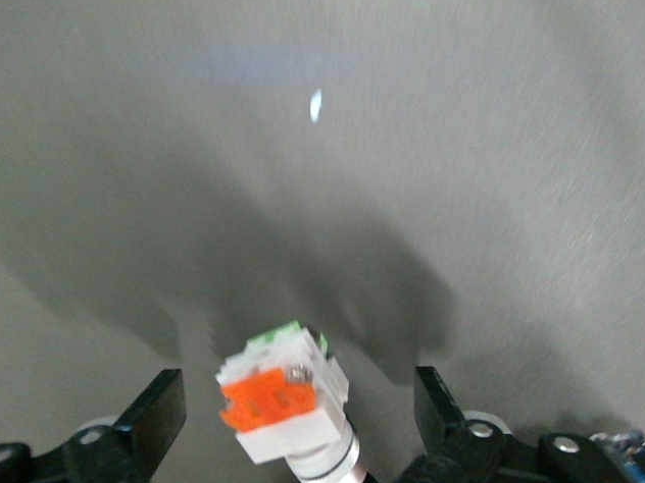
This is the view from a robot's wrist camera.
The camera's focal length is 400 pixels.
Relative to the camera, the orange block at column 286, row 405 sits at a depth of 0.129 metres.
In camera coordinates, pixel column 335, row 453 has a depth of 0.140 metres.
The estimated depth of pixel column 31, row 277 from the camera is 0.169 metres.
The z-distance from the camera to pixel column 252, row 453 is 0.135 metres.
